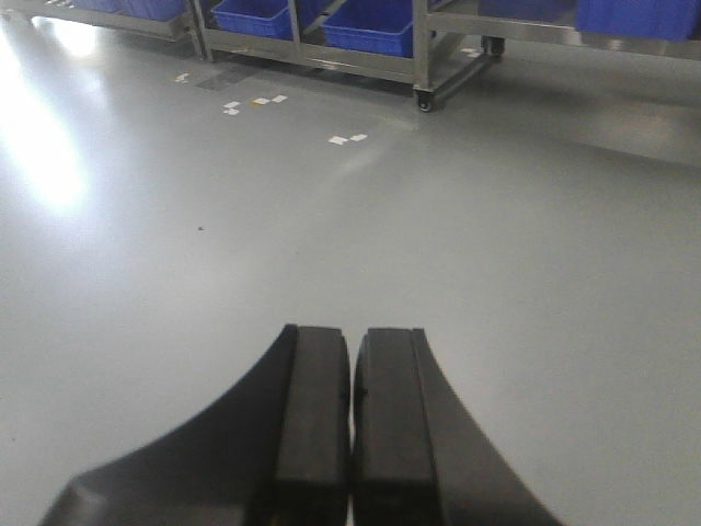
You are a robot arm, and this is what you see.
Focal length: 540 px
[INFO] the point at (x=656, y=393) depth (from camera): 1.1 m.
[INFO] viewer distance to the point at (x=207, y=86): 2.7 m.
[INFO] the point at (x=554, y=256) or the point at (x=314, y=109) in front: The point at (x=554, y=256).
[INFO] sensor-to-point at (x=563, y=273) distance: 1.4 m.
